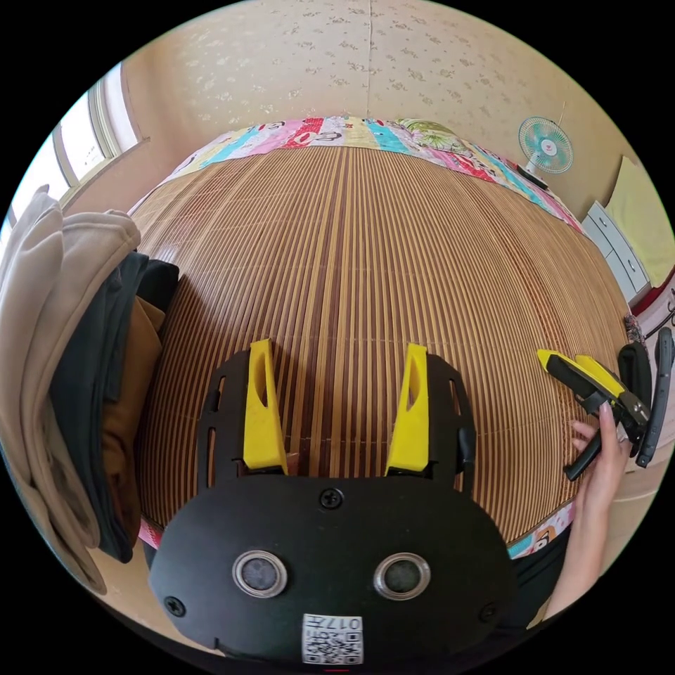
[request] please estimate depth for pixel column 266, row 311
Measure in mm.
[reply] 188 millimetres.
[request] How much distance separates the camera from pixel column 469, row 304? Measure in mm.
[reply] 200 millimetres.
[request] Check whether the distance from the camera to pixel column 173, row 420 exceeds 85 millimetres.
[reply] Yes.
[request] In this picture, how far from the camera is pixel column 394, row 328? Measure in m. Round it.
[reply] 0.18 metres.
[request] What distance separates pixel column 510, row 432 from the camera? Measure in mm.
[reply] 145 millimetres.
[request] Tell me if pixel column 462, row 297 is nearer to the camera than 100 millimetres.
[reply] No.
